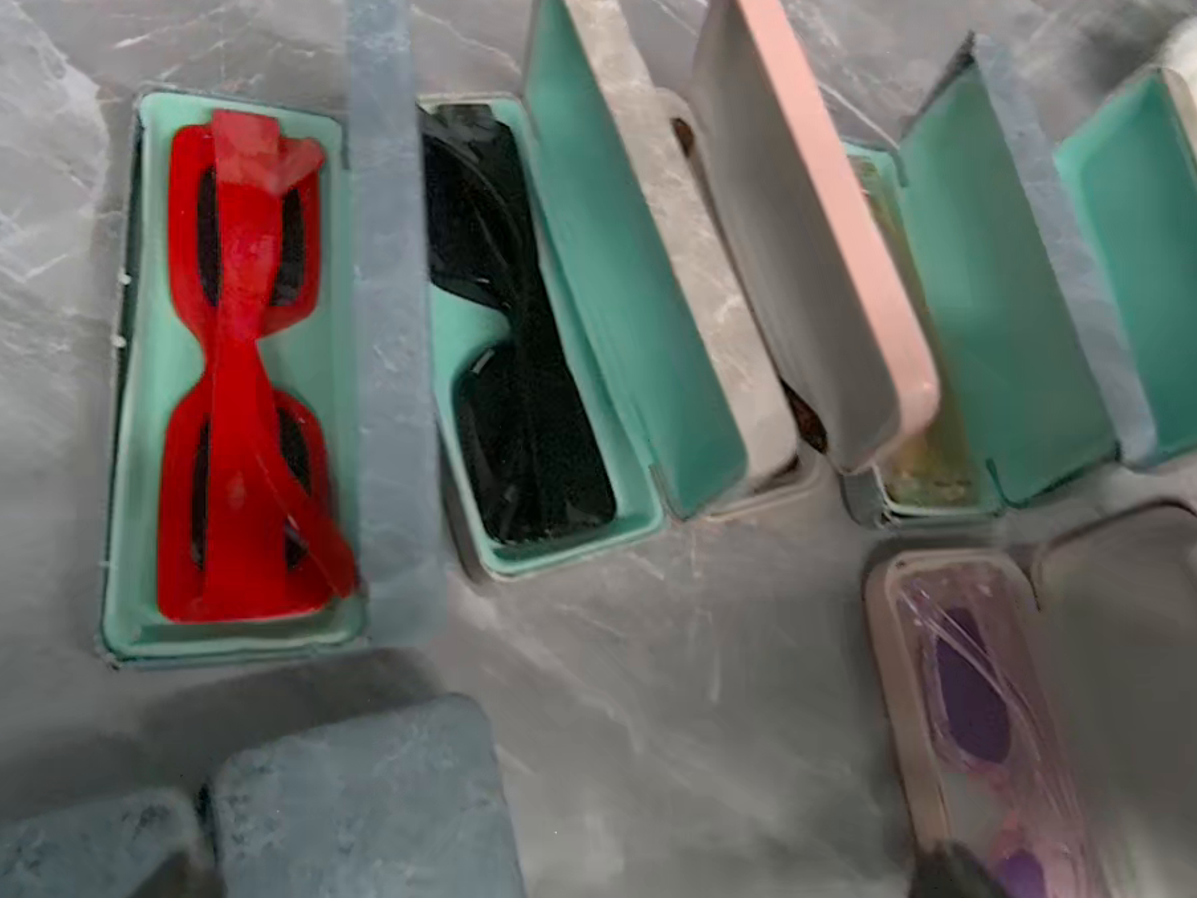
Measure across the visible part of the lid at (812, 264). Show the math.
Real size ~ 16.3 cm
Edge pixels: (706, 17), (891, 445)
Apparent size = sqrt((891 - 706)**2 + (445 - 17)**2) = 466 px
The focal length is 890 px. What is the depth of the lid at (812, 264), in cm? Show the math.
Depth = focal length * real size / apparent size = 890 * 16.3 / 466 = 31.1 cm
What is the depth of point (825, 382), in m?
0.303
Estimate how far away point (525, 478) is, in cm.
27.4
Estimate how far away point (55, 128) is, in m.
0.275
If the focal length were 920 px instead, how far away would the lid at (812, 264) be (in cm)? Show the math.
Depth = focal length * real size / apparent size = 920 * 16.3 / 466 = 32.2 cm
